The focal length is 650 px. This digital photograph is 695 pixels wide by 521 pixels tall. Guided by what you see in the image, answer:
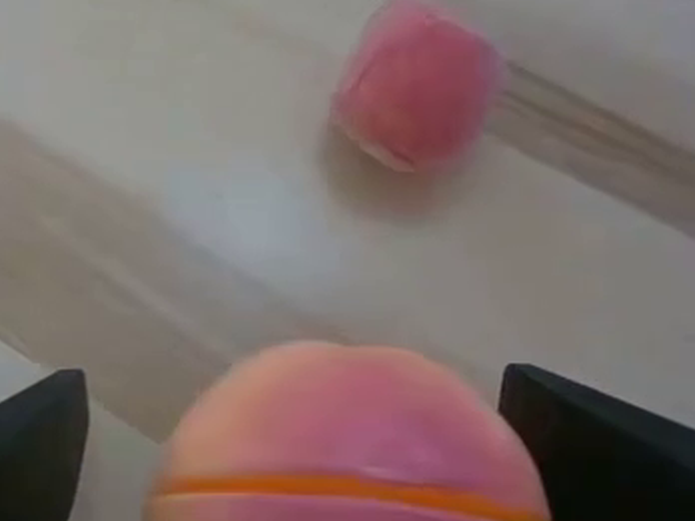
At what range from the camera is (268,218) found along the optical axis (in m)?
0.131

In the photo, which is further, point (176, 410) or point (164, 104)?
point (164, 104)

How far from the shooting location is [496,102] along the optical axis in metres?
0.149

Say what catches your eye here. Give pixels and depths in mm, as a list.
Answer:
- peach [350,486]: 73 mm

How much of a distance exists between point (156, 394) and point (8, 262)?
4.0cm

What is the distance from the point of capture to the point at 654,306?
0.452 feet

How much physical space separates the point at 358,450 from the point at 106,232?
0.247 feet

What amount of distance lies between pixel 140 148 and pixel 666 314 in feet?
0.360

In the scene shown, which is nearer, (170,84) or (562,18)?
(170,84)

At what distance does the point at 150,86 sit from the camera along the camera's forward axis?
13.8cm

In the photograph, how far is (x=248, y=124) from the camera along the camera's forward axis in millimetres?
138

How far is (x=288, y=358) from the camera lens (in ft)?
0.280

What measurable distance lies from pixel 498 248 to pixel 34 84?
10.4 centimetres

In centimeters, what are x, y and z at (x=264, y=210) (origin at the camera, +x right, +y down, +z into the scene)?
(-1.7, -1.0, 13.2)

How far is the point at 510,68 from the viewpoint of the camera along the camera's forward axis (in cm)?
15.3

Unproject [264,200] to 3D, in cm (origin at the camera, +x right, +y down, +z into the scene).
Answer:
(-1.7, -1.2, 13.2)

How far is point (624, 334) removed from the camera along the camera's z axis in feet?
0.441

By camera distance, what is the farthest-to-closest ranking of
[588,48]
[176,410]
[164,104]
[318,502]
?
[588,48]
[164,104]
[176,410]
[318,502]
